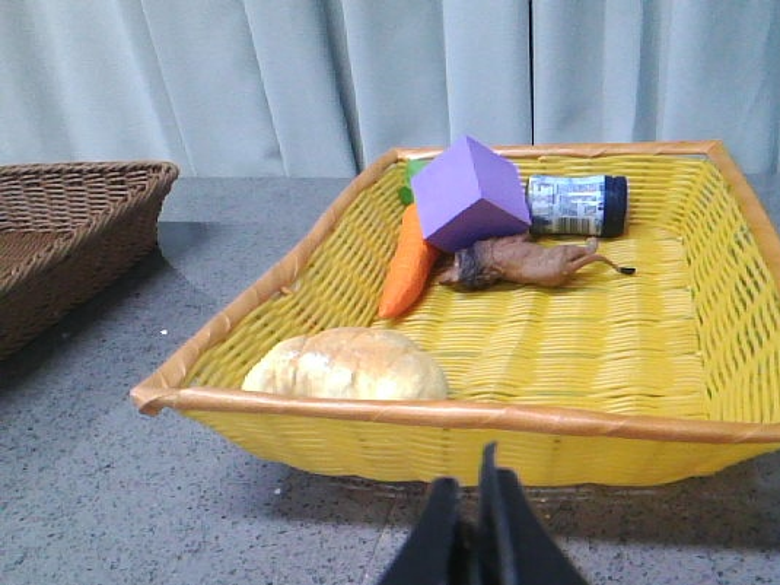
**Question:** Starting at the middle of the photo, does the path to the yellow basket at (678, 371) head towards or away from the right border?
**Answer:** towards

**Question:** If the robot kept only the right half of the image, would the part of the yellow basket at (678, 371) still be visible?
**Answer:** yes

